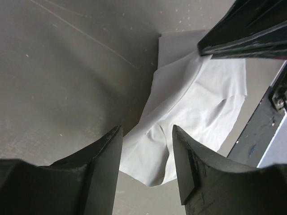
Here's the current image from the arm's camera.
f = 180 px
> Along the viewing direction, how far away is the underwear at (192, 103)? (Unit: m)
0.268 m
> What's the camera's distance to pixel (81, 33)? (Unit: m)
0.172 m
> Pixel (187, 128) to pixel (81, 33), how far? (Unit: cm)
19.4 cm
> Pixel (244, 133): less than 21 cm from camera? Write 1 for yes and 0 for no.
0
